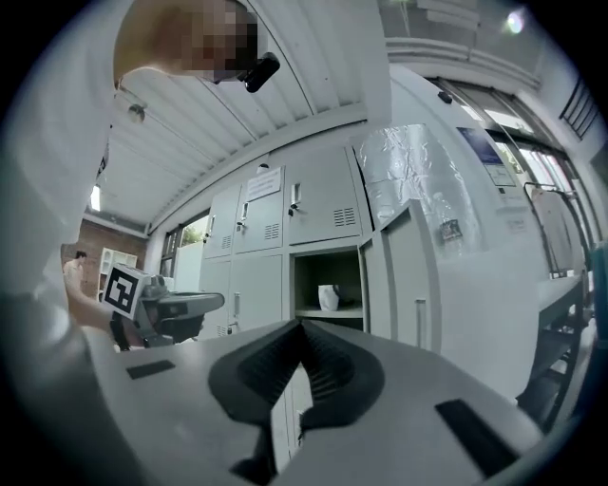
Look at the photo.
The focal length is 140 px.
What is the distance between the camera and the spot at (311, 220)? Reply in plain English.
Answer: Its depth is about 51.3 centimetres.
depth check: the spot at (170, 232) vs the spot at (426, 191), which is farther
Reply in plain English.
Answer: It's the spot at (170, 232).
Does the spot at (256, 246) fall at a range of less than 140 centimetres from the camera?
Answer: yes
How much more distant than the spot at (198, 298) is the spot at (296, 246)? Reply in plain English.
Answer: 33.2 centimetres farther.
